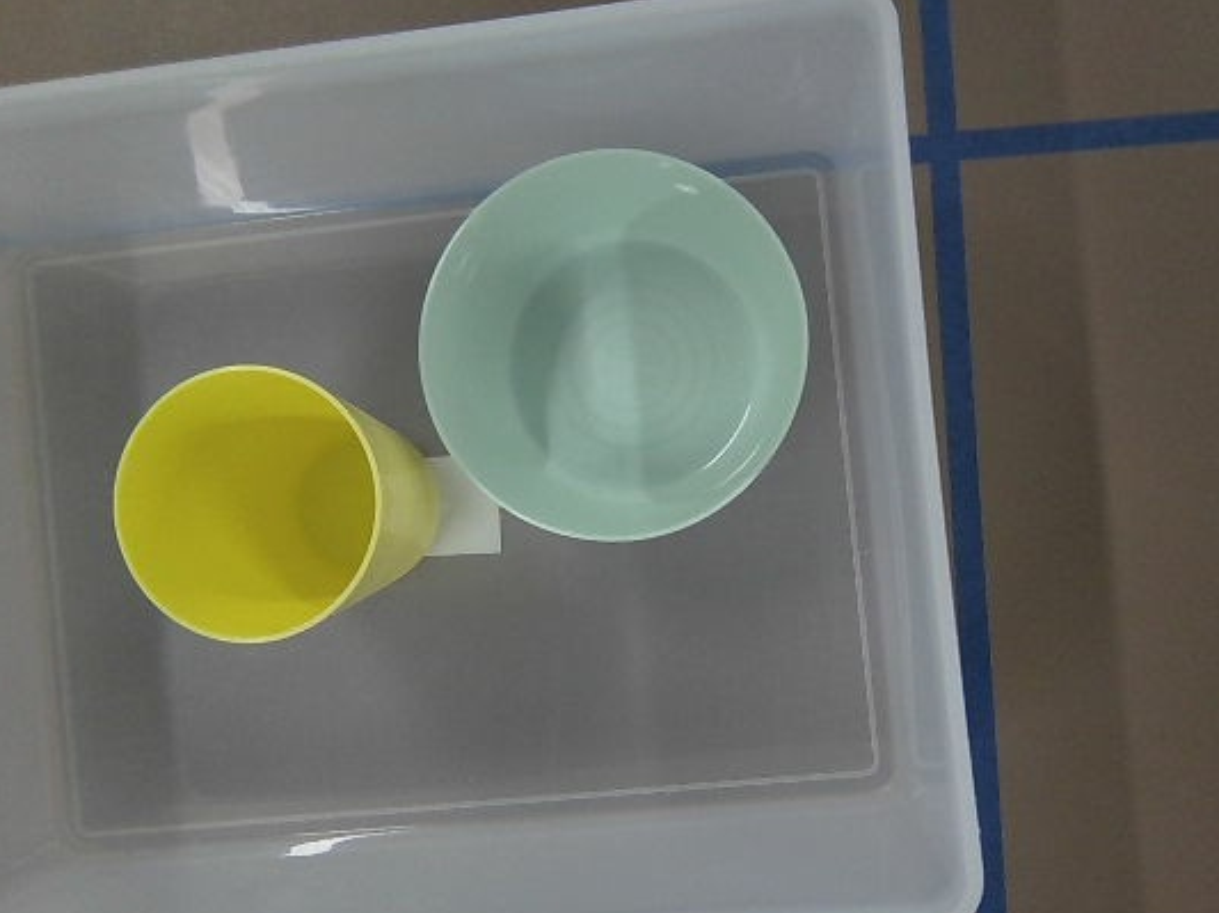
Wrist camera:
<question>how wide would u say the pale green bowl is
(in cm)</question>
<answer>12.0</answer>
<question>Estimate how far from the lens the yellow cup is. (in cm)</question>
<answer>34.9</answer>
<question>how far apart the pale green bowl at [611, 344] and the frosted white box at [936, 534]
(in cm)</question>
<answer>14.6</answer>
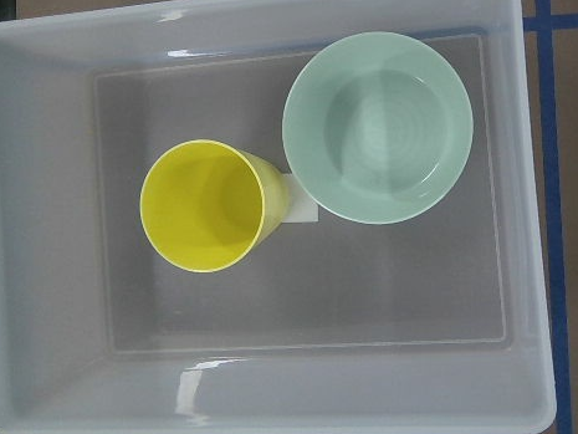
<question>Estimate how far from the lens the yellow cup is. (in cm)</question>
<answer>39.4</answer>
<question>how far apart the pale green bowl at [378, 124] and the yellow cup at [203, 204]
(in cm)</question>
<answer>13.2</answer>
